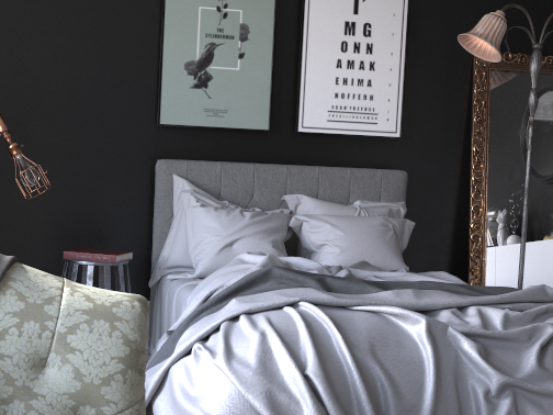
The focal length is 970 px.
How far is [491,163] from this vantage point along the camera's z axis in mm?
7152

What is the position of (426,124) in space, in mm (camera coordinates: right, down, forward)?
(1074, -595, 7098)

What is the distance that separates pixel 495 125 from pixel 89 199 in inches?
117

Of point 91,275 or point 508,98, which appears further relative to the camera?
point 508,98

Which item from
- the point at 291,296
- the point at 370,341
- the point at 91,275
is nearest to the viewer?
the point at 370,341

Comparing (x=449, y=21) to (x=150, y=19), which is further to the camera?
(x=449, y=21)

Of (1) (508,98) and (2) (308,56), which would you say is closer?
(2) (308,56)

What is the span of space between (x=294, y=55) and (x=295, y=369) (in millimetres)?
3334

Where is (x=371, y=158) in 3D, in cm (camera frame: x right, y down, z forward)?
(67, -35, 699)

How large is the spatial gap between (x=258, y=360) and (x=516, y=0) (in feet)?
14.1

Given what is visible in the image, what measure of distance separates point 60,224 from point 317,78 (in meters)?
2.03

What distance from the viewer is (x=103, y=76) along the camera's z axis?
6.43 meters

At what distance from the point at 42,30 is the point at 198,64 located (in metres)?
1.05

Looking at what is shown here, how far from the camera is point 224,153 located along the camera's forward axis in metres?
6.69

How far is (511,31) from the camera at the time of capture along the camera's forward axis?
7.24 meters

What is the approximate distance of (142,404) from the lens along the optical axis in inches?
98.3

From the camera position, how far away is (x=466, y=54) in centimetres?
715

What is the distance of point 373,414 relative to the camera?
3911 millimetres

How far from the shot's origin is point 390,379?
4.07 meters

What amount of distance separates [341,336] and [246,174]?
104 inches

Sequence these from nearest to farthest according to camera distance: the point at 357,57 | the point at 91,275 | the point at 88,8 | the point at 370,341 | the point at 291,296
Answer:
the point at 370,341, the point at 291,296, the point at 91,275, the point at 88,8, the point at 357,57

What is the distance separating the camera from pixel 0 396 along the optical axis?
2.36 metres

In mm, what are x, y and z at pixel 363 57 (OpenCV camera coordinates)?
(606, -1047, 6878)
